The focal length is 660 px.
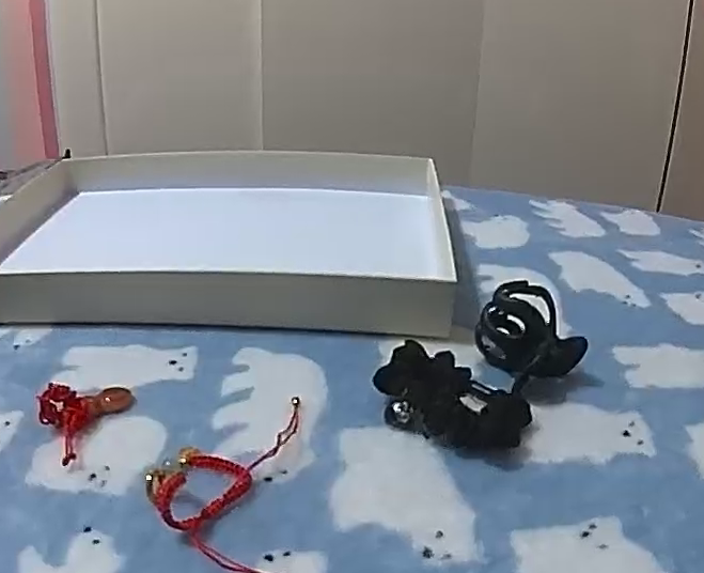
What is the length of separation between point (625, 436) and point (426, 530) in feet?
0.377

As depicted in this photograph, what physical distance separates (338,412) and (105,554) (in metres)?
0.121

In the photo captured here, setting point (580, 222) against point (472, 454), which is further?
point (580, 222)

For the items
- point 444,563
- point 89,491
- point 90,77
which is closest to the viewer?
point 444,563

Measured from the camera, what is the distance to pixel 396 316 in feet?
1.129

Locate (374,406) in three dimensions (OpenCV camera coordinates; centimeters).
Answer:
(1.0, 5.4, 29.4)

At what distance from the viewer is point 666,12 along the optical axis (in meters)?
1.104

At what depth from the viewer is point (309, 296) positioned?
34.1cm

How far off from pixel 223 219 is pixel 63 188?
17.3cm

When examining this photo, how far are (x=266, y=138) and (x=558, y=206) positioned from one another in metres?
0.787

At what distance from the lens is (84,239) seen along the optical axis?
0.464 meters

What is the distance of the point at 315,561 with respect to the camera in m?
0.211

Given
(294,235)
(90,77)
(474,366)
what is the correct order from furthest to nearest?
(90,77) → (294,235) → (474,366)

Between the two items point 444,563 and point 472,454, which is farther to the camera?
point 472,454

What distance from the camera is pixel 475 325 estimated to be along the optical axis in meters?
0.365

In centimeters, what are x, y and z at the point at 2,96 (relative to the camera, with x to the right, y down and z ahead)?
(-101.9, -62.5, 172.4)

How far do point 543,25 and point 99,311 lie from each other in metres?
1.063

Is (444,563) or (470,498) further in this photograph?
(470,498)

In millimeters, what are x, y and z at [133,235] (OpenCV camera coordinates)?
(-160, -43, 468)

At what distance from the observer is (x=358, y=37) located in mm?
1156

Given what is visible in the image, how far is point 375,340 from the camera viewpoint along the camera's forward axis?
347 mm

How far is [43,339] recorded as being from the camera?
1.126 ft

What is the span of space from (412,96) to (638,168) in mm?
470
